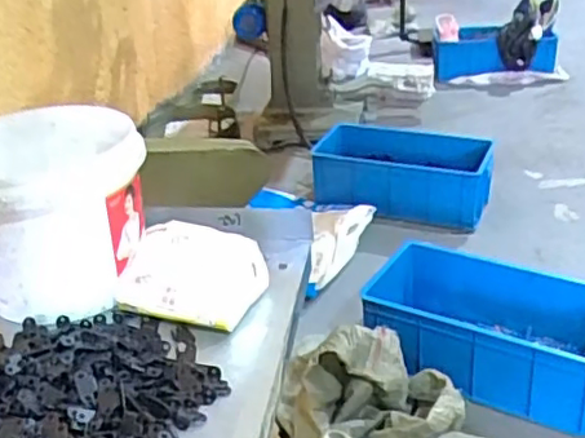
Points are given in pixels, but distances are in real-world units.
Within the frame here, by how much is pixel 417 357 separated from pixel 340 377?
0.252m

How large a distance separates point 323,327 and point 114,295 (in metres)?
1.461

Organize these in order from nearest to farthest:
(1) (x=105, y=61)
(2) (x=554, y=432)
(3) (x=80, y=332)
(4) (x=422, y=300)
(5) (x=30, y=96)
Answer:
(3) (x=80, y=332) → (2) (x=554, y=432) → (4) (x=422, y=300) → (5) (x=30, y=96) → (1) (x=105, y=61)

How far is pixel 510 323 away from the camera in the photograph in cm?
186.2

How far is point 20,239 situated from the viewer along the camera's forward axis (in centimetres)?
63.0

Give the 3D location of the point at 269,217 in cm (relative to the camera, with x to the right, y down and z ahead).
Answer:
(-2.6, -0.1, 81.7)

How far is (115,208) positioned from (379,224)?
5.869 ft

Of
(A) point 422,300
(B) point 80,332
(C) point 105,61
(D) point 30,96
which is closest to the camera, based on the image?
(B) point 80,332

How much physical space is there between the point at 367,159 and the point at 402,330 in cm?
88.0

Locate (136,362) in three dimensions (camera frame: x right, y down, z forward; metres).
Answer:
(-0.131, 0.120, 0.607)

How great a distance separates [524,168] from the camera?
282.1cm

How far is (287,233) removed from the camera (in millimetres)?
807

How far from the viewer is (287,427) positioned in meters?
1.525

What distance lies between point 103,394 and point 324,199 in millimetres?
1977

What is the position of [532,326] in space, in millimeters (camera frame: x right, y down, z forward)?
(610, 272, 1860)

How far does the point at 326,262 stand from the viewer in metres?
2.198

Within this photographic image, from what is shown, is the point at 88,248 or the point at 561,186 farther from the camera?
the point at 561,186

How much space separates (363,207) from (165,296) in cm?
176.3

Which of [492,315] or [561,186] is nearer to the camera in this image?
[492,315]

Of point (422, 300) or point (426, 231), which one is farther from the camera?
point (426, 231)

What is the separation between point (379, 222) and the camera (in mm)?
2407

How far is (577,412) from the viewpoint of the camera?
157.8cm

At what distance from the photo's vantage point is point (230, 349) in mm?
626
